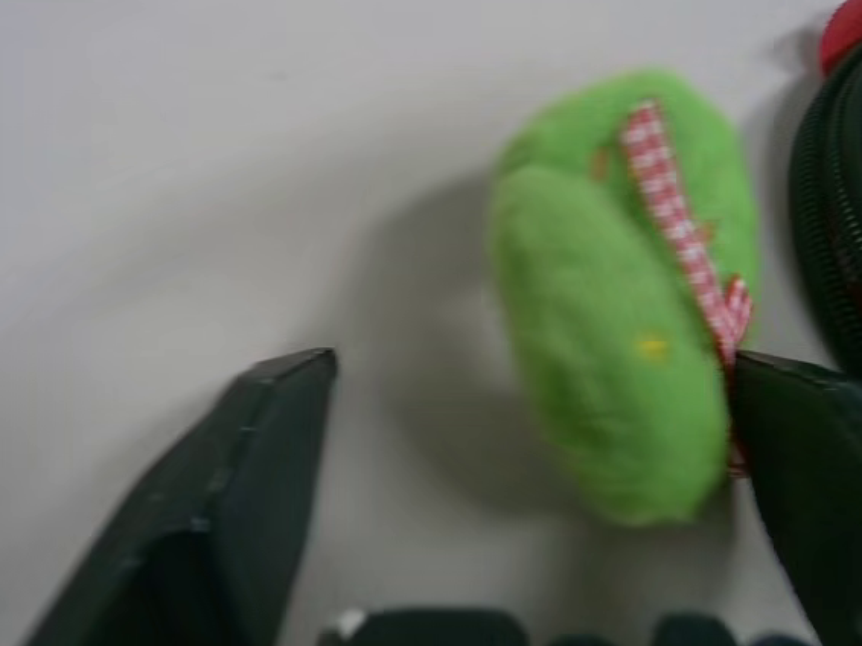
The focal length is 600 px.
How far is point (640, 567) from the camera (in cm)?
9.5
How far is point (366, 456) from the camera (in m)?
0.100
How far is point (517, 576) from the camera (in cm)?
9.3
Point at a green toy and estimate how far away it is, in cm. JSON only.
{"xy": [619, 334], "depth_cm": 7.7}
